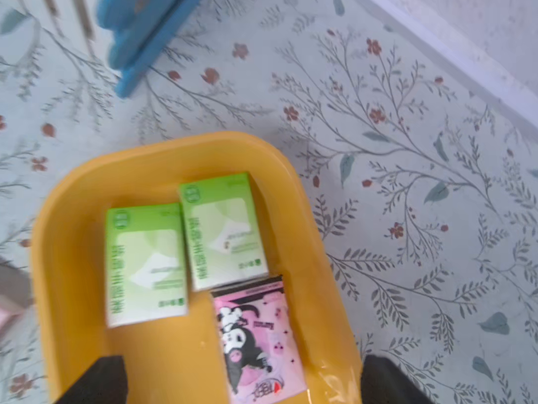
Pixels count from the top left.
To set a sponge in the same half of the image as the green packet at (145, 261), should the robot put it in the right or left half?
left

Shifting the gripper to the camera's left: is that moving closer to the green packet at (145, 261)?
yes

